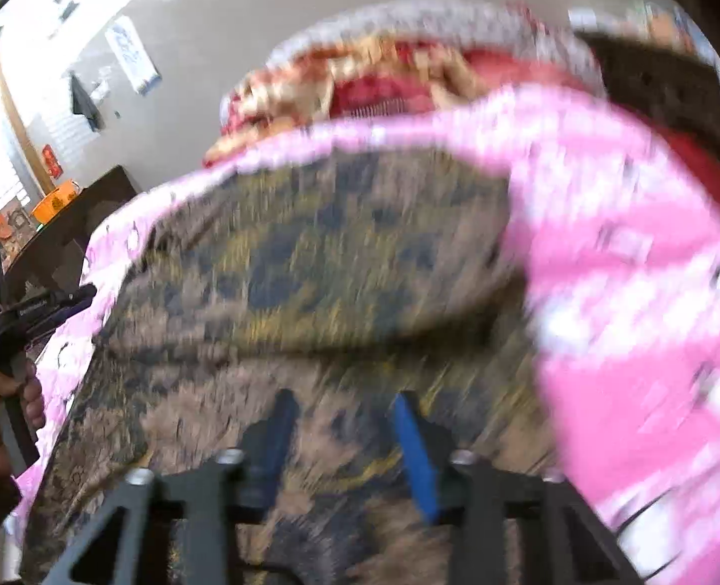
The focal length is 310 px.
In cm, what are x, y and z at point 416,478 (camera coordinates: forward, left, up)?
(7.8, -1.8, -5.5)

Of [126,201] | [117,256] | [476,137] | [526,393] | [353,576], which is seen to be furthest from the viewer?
[126,201]

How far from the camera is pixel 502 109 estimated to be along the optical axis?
373 mm

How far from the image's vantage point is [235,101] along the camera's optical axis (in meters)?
0.68

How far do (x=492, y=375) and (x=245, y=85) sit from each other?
892 millimetres

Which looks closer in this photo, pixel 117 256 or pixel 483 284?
pixel 483 284

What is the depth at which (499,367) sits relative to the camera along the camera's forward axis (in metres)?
0.14

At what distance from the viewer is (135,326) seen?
0.801 ft

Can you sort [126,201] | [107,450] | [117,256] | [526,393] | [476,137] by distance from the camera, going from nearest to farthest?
1. [526,393]
2. [107,450]
3. [476,137]
4. [117,256]
5. [126,201]

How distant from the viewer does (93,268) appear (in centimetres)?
40.6

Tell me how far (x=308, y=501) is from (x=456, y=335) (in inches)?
4.40

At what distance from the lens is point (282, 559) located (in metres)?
0.10

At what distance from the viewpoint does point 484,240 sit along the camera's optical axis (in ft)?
0.61

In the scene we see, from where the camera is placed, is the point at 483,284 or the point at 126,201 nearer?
the point at 483,284

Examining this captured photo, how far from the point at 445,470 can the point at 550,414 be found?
0.07 metres

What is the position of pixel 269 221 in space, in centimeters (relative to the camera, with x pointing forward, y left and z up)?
(28.2, 8.6, 6.9)

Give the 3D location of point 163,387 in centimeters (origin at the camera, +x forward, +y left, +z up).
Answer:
(18.5, 14.5, -6.7)

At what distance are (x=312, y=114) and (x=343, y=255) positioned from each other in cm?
61.7

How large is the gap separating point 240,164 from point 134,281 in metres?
0.23

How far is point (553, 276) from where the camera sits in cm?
17.8

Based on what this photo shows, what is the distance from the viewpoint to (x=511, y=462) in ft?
0.34

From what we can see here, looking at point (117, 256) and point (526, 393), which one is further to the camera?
point (117, 256)
